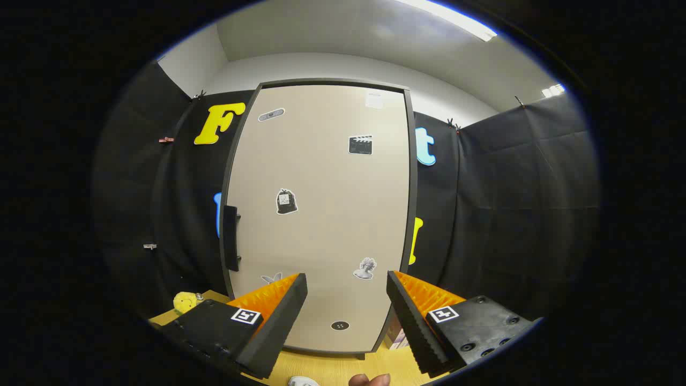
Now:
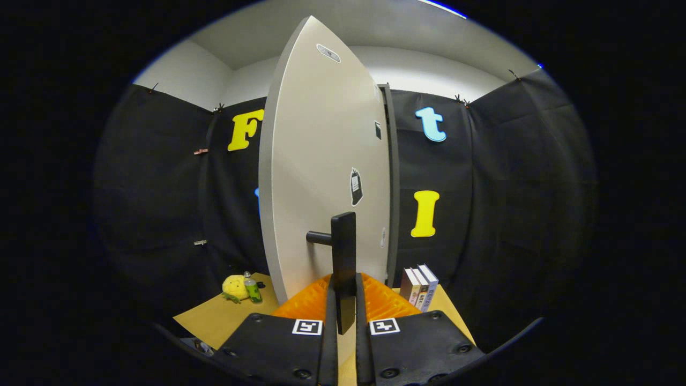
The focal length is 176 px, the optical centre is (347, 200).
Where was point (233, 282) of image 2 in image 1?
[185, 301]
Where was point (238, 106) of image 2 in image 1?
[219, 97]
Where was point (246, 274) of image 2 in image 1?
[198, 295]
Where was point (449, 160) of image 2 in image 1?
[435, 185]
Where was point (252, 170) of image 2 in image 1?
[215, 170]
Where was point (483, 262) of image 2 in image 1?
[460, 290]
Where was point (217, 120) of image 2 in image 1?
[193, 108]
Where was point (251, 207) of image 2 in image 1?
[205, 212]
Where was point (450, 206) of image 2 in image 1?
[431, 234]
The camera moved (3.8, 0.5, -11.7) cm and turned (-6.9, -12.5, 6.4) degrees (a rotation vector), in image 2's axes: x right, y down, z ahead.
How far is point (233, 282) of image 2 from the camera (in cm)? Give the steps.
Same point in image 1: (185, 301)
Lens distortion: too large to triangulate
Depth by eye ≈ 59.3 cm
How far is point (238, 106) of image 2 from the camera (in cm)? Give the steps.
Same point in image 1: (219, 97)
Lens distortion: too large to triangulate
Depth by eye ≈ 88.9 cm
